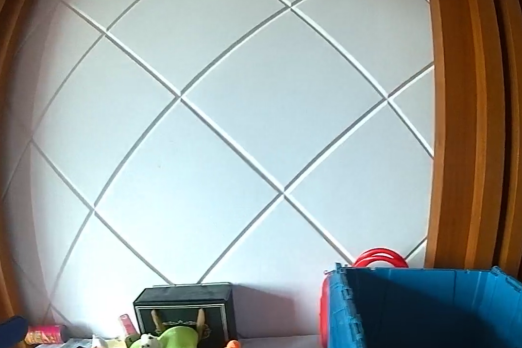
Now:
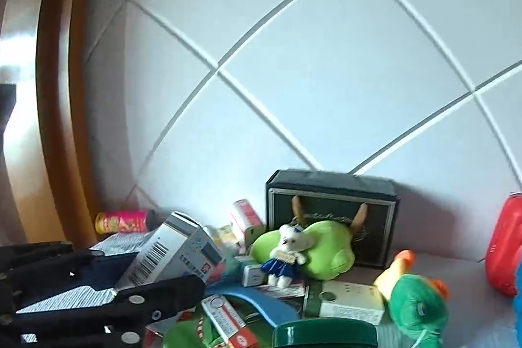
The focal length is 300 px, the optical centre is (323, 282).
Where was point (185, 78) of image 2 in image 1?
[73, 215]
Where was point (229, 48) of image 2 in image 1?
[100, 191]
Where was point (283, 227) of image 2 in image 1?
[143, 335]
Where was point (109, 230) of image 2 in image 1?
[35, 341]
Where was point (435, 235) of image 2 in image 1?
[279, 319]
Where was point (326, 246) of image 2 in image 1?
[171, 346]
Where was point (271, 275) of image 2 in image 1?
out of view
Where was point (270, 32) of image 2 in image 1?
[125, 175]
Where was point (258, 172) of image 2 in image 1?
[133, 289]
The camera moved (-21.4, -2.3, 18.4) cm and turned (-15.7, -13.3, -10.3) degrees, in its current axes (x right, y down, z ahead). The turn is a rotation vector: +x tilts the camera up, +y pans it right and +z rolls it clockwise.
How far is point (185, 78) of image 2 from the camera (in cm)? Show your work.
Match in image 1: (73, 215)
Lens distortion: too large to triangulate
Estimated depth ≈ 55.4 cm
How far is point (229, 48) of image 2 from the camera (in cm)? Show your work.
Match in image 1: (100, 191)
Lens distortion: too large to triangulate
Estimated depth ≈ 51.0 cm
